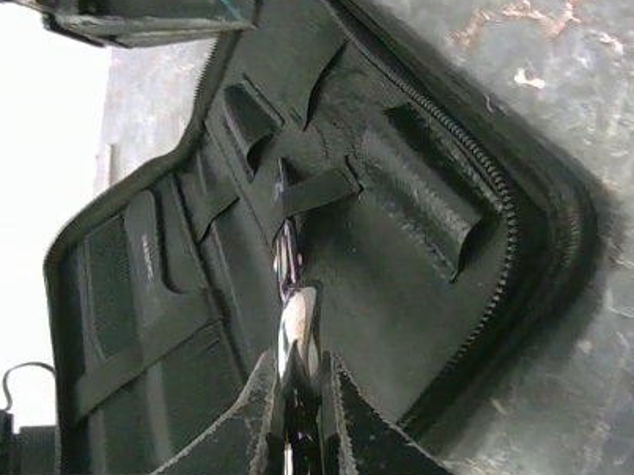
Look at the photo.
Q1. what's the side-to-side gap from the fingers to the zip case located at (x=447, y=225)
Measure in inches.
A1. Close to 1.4 in right.

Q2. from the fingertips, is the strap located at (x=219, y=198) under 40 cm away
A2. yes

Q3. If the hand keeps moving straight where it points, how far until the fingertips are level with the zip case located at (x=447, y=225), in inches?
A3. The zip case located at (x=447, y=225) is 1.1 in ahead.

